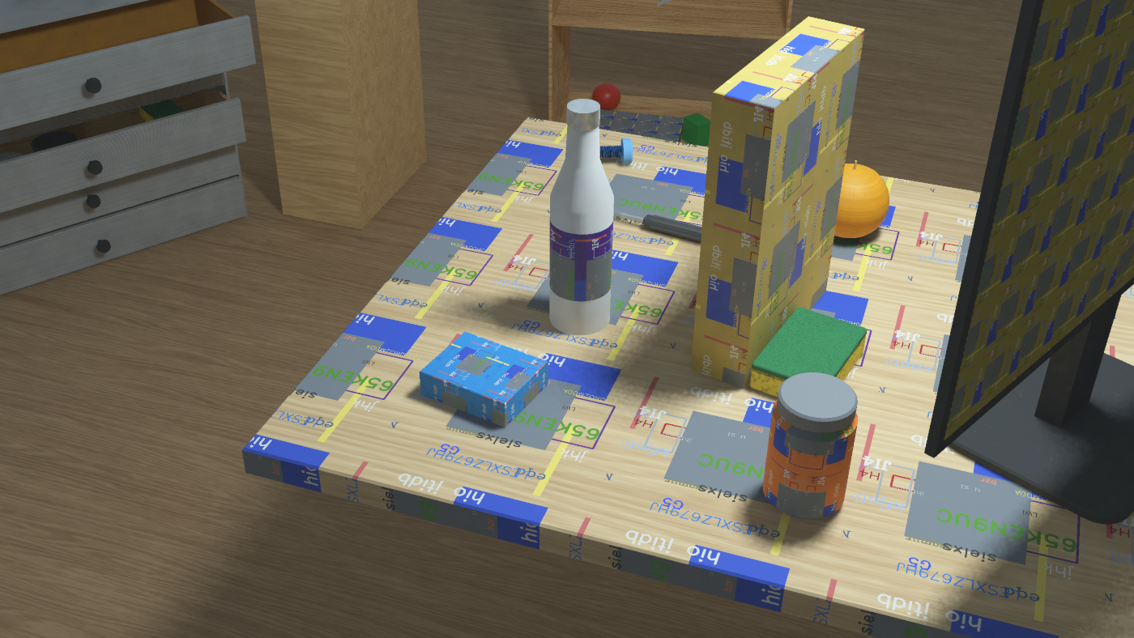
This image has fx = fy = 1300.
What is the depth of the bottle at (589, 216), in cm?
121.6
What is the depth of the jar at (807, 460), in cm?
105.2
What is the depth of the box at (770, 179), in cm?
117.1
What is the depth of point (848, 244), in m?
1.419
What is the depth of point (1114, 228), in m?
0.991
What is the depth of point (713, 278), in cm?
116.2
